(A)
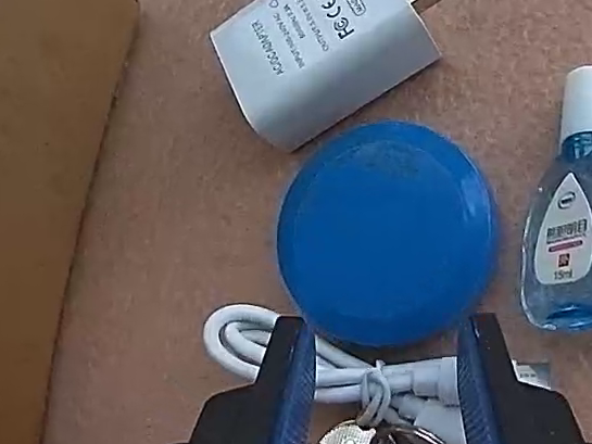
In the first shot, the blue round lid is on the right.
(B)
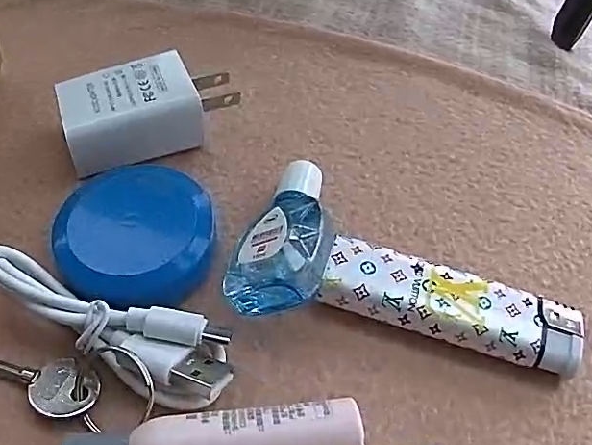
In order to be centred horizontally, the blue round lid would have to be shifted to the right.
